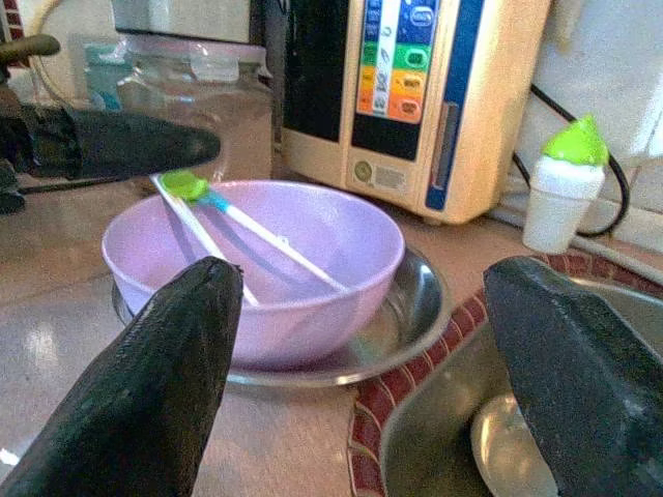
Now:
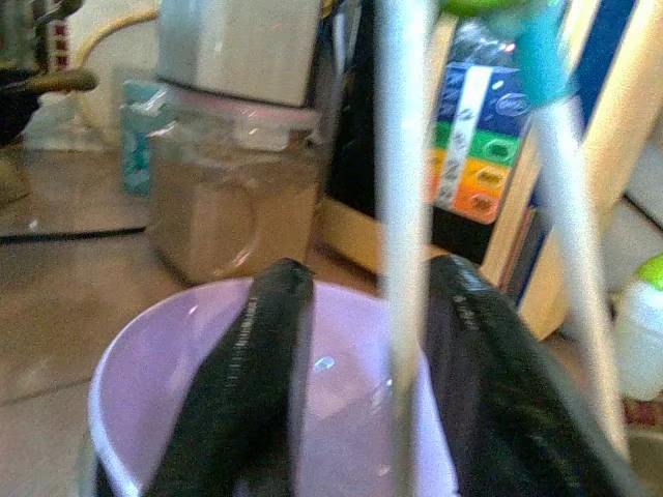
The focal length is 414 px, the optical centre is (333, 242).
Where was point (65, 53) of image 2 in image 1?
[19, 25]
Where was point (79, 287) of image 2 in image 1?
[80, 220]
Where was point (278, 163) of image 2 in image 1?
[233, 93]
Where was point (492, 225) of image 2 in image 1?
[419, 124]
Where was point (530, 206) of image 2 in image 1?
[445, 102]
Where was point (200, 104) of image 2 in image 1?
[159, 47]
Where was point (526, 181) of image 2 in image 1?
[439, 81]
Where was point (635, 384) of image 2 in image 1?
[546, 241]
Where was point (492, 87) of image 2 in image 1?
[404, 3]
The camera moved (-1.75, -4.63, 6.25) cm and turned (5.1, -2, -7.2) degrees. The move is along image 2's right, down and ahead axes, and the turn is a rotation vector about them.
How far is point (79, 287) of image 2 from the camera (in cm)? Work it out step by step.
In image 1: (80, 220)
Lens distortion: small
Corrected for the turn = (80, 220) rotated by (-5.1, 2, 7.2) degrees = (103, 227)
Shift in y = 227 - 287 = -60 px
Pixels from centre = 227 - 242 = -15 px
Depth = (focal length · move down - pixels from centre · move ahead) / shift = (414 · (-4.63) - (-15) · 6.25) / (-60) = (-1916.82 - (-93.75)) / (-60) = -1823.07 / (-60) = 30.4 cm
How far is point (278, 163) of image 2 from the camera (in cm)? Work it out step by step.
In image 1: (233, 93)
Lens distortion: small
Corrected for the turn = (233, 93) rotated by (-5.1, 2, 7.2) degrees = (267, 124)
Shift in y = 124 - 163 = -39 px
Pixels from centre = 124 - 242 = -118 px
Depth = (focal length · move down - pixels from centre · move ahead) / shift = (414 · (-4.63) - (-118) · 6.25) / (-39) = (-1916.82 - (-737.5)) / (-39) = -1179.32 / (-39) = 30.2 cm
